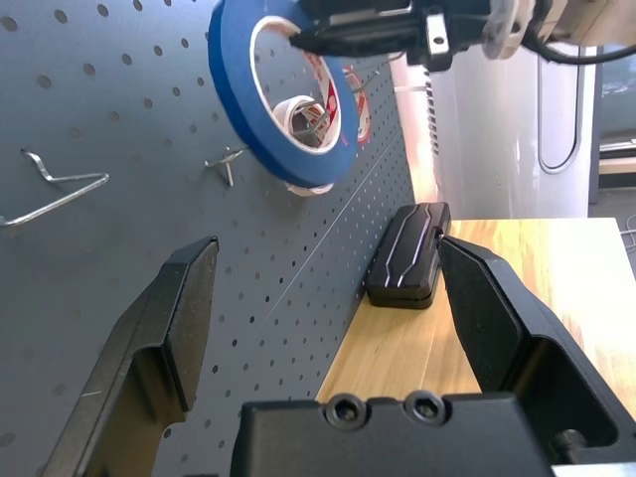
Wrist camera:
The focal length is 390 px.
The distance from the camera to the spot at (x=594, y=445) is 6.9 centimeters.
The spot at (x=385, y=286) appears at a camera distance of 43.9 centimeters.
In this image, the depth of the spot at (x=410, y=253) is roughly 47.1 centimeters.
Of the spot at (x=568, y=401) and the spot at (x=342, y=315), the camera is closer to the spot at (x=568, y=401).
